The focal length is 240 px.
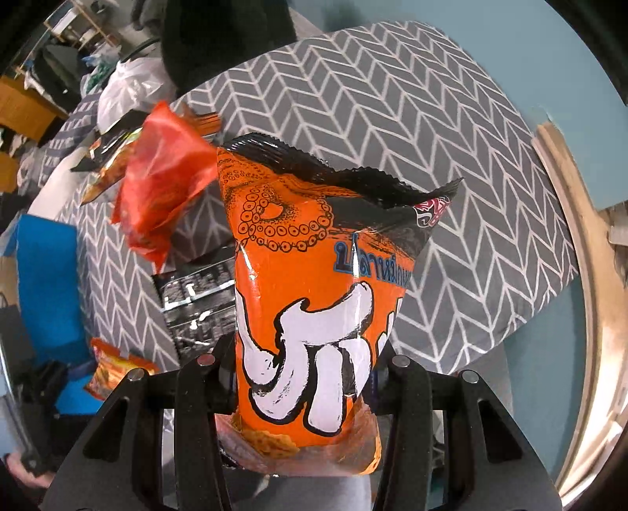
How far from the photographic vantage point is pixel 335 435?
6.2cm

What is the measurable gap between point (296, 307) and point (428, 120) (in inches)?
9.82

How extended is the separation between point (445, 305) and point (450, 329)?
0.023m

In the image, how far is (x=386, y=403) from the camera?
0.063 meters

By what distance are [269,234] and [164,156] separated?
0.153 m

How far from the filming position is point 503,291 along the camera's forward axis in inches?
6.88

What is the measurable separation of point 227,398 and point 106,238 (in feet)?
1.049

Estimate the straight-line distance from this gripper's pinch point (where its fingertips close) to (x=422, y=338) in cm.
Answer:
12.3

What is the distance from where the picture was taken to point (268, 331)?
66 millimetres

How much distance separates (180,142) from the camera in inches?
6.09

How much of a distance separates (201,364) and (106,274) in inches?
11.47

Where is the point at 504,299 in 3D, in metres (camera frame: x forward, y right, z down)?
(0.174, 0.197, 0.045)

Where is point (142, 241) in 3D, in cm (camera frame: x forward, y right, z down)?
(20.3, -16.1, -1.3)

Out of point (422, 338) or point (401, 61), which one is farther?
point (401, 61)

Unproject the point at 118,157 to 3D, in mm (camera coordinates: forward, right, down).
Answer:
(189, -200, -104)

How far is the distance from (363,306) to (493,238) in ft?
0.674

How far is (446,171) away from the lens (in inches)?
7.75

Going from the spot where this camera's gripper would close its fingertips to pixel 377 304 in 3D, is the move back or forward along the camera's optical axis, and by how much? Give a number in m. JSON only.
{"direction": "back", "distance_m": 0.058}

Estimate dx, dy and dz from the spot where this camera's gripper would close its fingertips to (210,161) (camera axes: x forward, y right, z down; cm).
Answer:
(3.1, -7.0, -10.4)

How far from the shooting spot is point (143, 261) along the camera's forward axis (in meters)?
0.237

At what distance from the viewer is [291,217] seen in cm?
7.1

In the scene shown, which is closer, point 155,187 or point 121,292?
point 155,187

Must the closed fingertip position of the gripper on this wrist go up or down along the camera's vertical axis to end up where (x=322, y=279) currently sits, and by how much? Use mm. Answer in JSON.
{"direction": "up", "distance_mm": 29}

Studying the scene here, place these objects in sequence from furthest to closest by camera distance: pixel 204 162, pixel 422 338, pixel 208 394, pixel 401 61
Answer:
pixel 401 61 > pixel 422 338 > pixel 204 162 > pixel 208 394

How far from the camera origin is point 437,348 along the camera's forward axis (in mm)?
181

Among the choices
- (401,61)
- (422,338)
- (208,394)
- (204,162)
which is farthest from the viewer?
(401,61)

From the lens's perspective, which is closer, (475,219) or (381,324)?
(381,324)
